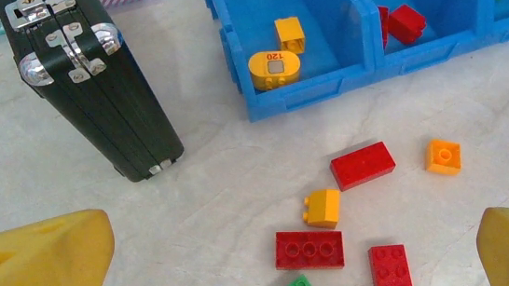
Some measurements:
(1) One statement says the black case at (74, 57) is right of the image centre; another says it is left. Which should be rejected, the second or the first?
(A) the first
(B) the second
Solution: A
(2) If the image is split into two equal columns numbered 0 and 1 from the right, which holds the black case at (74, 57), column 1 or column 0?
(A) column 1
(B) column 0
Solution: A
